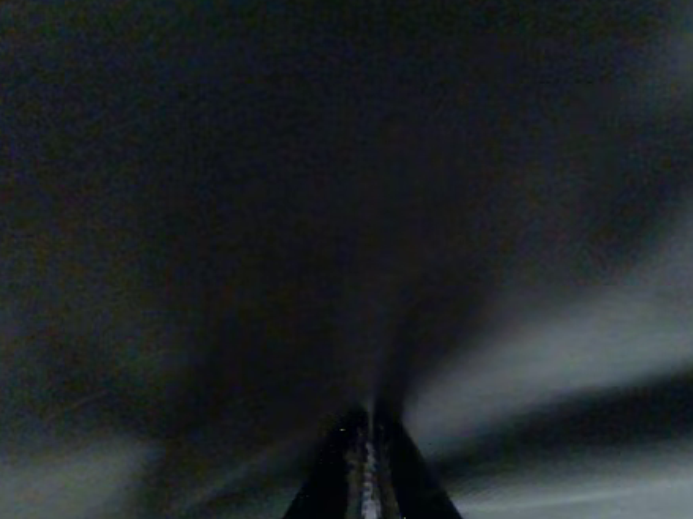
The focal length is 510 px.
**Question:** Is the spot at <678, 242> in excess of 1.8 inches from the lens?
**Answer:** Yes.

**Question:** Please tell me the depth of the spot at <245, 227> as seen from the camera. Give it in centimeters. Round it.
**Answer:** 8 centimeters.

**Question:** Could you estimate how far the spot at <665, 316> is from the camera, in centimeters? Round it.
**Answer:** 9 centimeters.

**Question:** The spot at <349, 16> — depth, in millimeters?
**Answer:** 65 millimeters.

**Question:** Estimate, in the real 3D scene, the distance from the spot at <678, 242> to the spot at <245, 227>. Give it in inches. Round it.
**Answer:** 3 inches.

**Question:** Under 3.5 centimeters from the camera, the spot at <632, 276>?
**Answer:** No.

